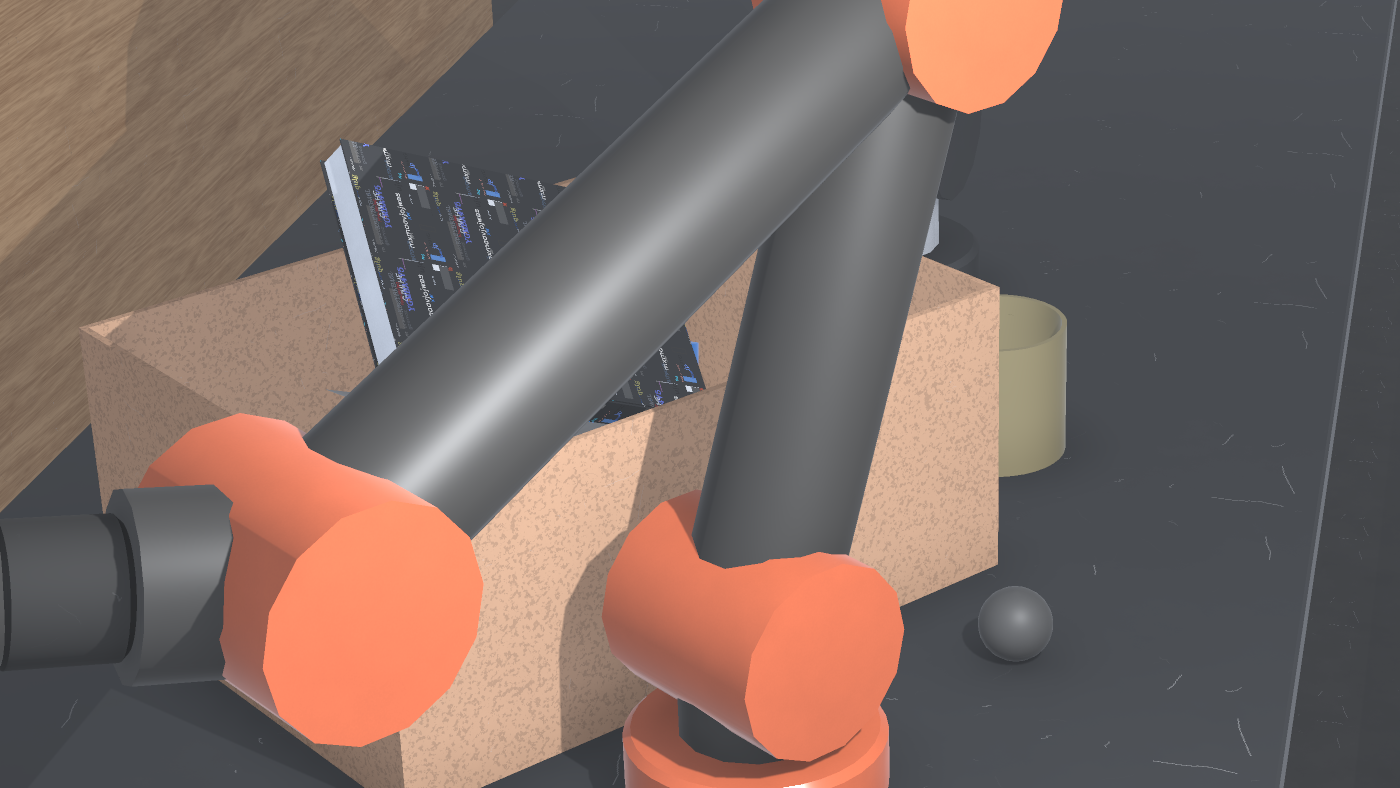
- Could you estimate how far the ball at column 1015, row 623 is from the camera?
- 159 centimetres
- Camera distance of the spot at column 620, row 35?
- 263 centimetres
- At what distance from the camera does the spot at column 103, row 598 appear?
- 113 centimetres
- Please tell me the depth of the spot at column 654, row 751 as seen from the camera.
- 147 centimetres
- what is distance of the spot at column 554, row 618 to the camera
- 151 centimetres
- What's the distance to the spot at column 904, row 575 from the camera position?
- 166 centimetres
